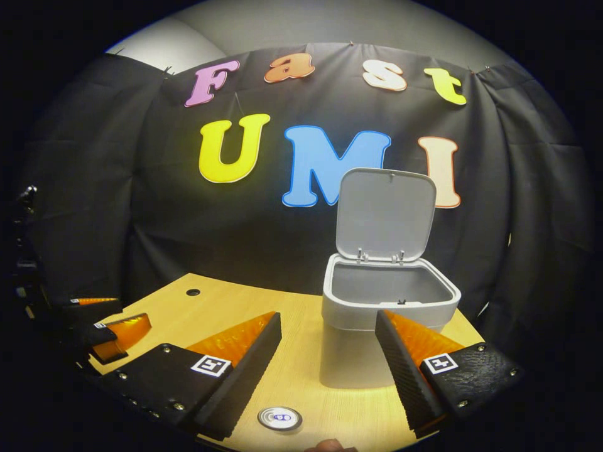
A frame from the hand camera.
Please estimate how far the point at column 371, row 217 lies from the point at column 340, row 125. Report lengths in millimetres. roughly 434 millimetres
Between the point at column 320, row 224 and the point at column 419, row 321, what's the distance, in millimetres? roughly 486 millimetres
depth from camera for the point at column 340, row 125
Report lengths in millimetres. roughly 588 millimetres
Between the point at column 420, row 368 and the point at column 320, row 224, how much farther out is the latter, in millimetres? roughly 593 millimetres
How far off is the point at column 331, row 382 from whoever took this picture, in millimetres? roughly 254 millimetres
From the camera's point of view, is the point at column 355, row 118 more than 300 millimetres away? yes
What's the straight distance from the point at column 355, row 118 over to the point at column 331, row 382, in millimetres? roughly 821 millimetres
